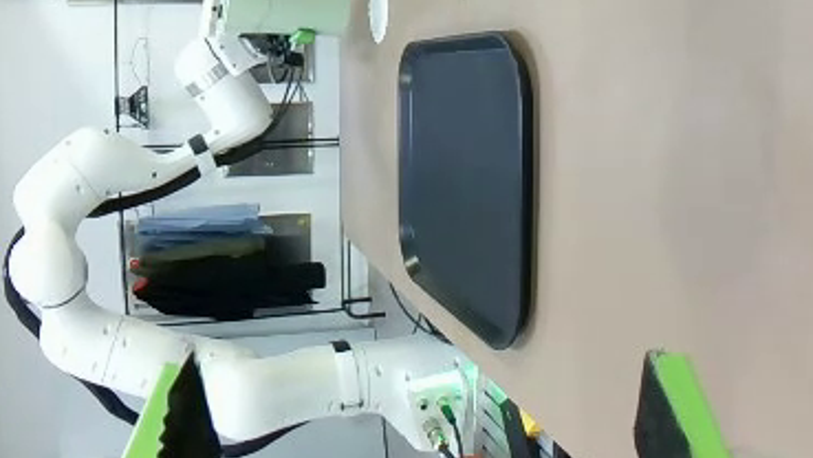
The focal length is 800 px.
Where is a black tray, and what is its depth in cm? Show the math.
Location: (463, 86)
Edges: (465, 36), (465, 324)
Apparent size = 324 - 36 = 288 px
True size ≈ 26.2 cm
Depth = focal length × true size / apparent size = 800 × 26.2 / 288 = 72.8 cm
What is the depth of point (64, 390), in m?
4.224
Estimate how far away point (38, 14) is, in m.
4.102
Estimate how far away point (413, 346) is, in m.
1.168
